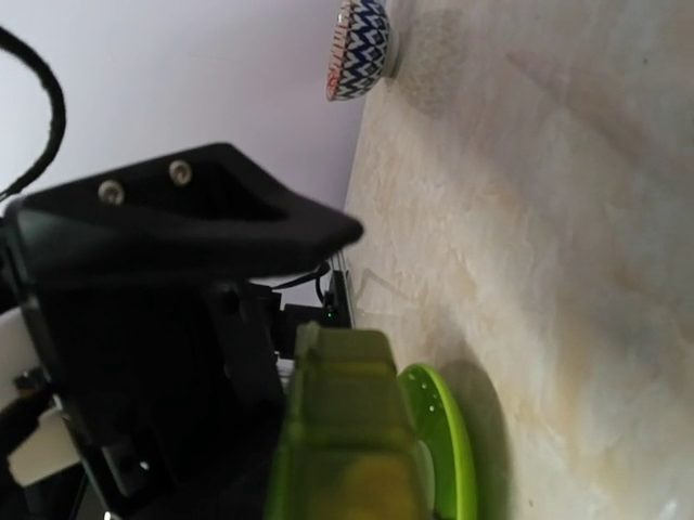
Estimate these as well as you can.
Prompt: From where this photo was taken, how far away is pixel (587,225)? Use a full sentence.
Response: Pixel (587,225) appears at a camera distance of 7.0 in.

Prompt: From where this photo was taken, how far away is pixel (556,284)? Use a full sentence.
Response: Pixel (556,284) appears at a camera distance of 7.6 in.

Prompt: From where this photo was taken, how far away is pixel (339,103)? Use a full sentence.
Response: Pixel (339,103) appears at a camera distance of 28.0 in.

Prompt: From where this photo was taken, how far away is pixel (234,462)? Use a full sentence.
Response: Pixel (234,462) appears at a camera distance of 6.3 in.

Prompt: From where this photo was taken, how far away is pixel (562,427)? Use a full sentence.
Response: Pixel (562,427) appears at a camera distance of 7.0 in.

Prompt: From where this photo was taken, how far away is pixel (170,186)? Use a full sentence.
Response: Pixel (170,186) appears at a camera distance of 5.5 in.

Prompt: Measure how far pixel (562,427) and pixel (587,225) are from each other. Use a full sentence.
Response: The real-world distance between pixel (562,427) and pixel (587,225) is approximately 2.7 in.

Prompt: Pixel (234,462) to pixel (170,186), how far? Use a full sentence.
Response: The estimated distance from pixel (170,186) to pixel (234,462) is 3.3 in.

